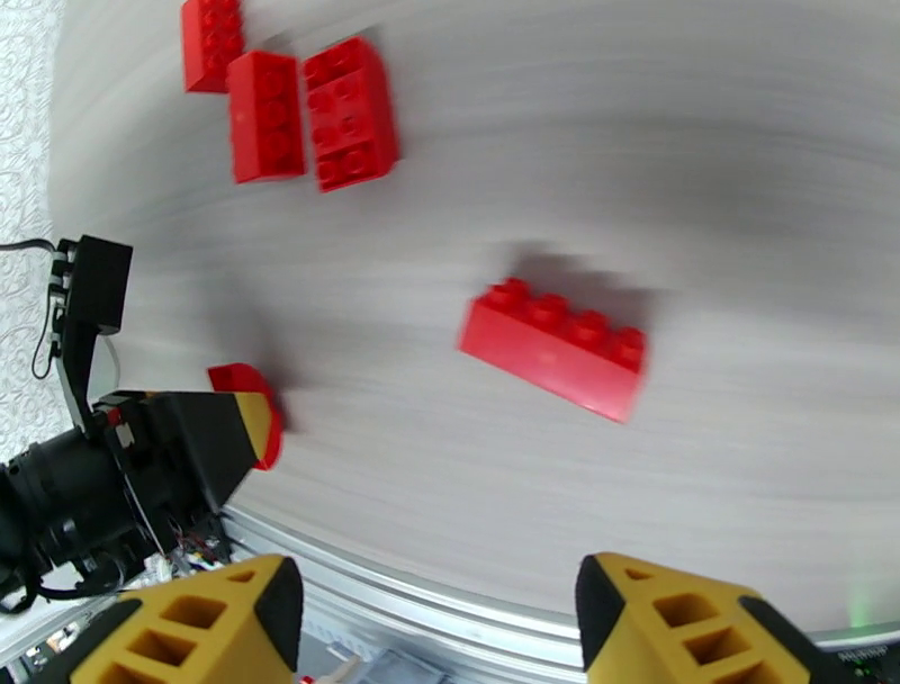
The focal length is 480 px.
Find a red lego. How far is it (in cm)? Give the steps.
Position in the image: (567, 352)
Opposite edges: (471, 307), (640, 381)
Apparent size = √((640 − 471)² + (381 − 307)²) = 184 px
Physical size ≈ 6.1 cm
Depth = focal length × physical size ÷ apparent size = 480 × 6.1 ÷ 184 = 15.9 cm
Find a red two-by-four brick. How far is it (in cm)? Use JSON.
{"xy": [210, 23], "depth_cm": 18.3}
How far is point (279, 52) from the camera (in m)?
0.199
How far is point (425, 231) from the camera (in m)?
0.193
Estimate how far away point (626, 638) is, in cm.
6.3
